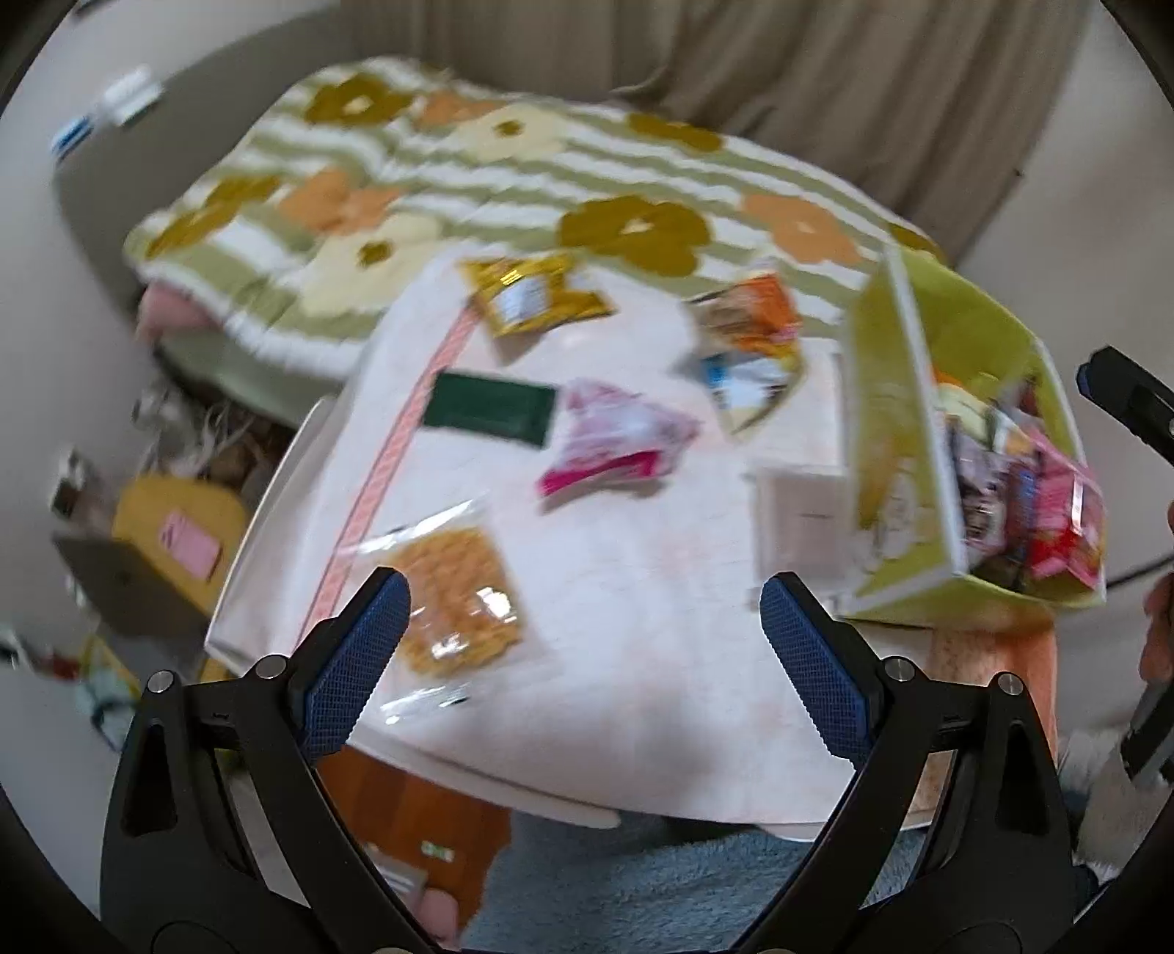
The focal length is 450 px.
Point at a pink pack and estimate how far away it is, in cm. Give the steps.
Location: (613, 445)
Endpoints: (562, 441), (671, 473)
Size in the image = √((671 - 562)² + (473 - 441)²) = 114 px
Actual size ≈ 7.4 cm
Distance from the camera = focal length · actual size / size in the image = 450 · 7.4 / 114 = 29.2 cm
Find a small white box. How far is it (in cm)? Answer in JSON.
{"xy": [800, 522], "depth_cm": 28.3}
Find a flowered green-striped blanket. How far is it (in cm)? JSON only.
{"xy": [514, 177], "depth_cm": 79.7}
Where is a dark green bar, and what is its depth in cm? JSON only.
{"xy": [489, 408], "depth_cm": 32.6}
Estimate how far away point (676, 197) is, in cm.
81.8
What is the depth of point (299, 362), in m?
0.540
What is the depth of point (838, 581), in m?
0.272
